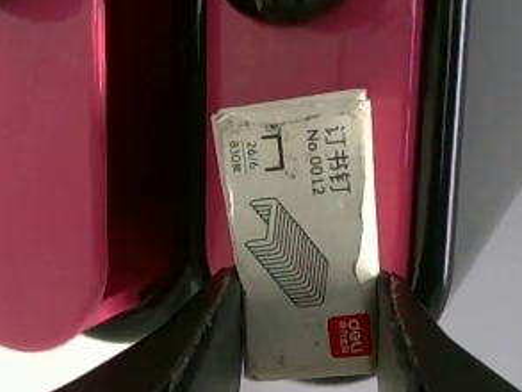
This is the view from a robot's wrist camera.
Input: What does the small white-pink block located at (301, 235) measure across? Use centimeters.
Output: 3 cm
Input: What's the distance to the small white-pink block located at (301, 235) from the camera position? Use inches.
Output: 5 in
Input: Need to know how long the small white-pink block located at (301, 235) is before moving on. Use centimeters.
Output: 5 cm
